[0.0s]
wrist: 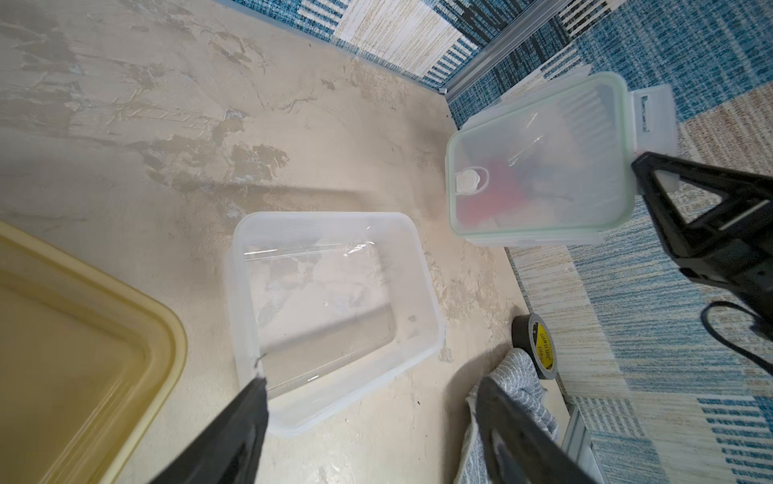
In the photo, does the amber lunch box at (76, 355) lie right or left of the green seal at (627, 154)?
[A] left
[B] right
A

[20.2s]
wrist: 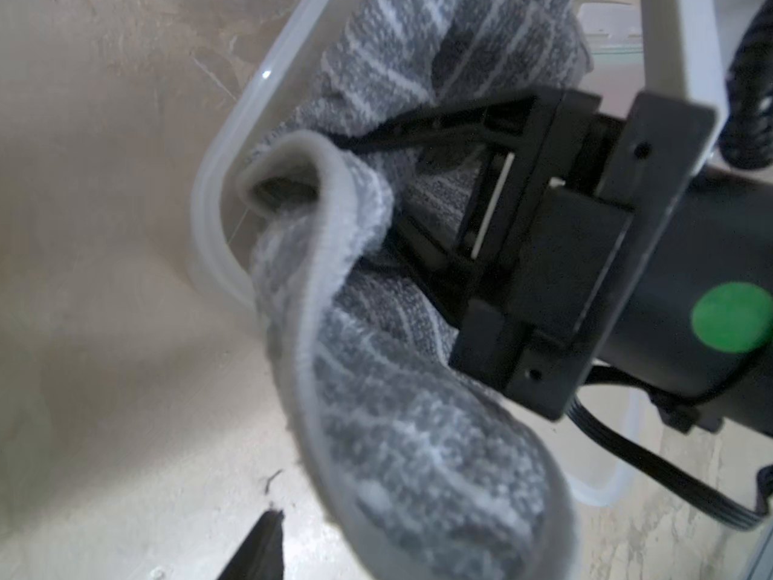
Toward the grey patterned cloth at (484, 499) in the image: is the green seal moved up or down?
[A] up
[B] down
B

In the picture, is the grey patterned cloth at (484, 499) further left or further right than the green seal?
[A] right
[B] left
B

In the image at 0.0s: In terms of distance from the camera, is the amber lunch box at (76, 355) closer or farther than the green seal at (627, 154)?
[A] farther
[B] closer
B

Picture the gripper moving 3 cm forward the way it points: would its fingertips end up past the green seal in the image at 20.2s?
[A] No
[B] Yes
B

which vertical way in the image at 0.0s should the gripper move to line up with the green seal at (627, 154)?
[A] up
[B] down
A

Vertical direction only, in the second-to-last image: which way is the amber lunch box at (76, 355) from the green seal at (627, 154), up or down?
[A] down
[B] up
A

